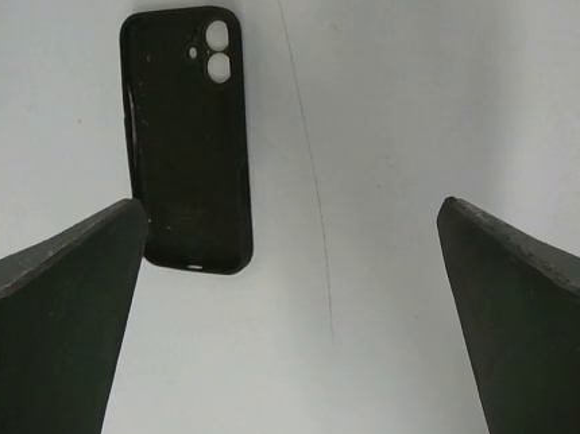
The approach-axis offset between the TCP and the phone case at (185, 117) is 0.127 metres.
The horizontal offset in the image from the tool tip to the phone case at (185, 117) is 0.062 metres to the left.
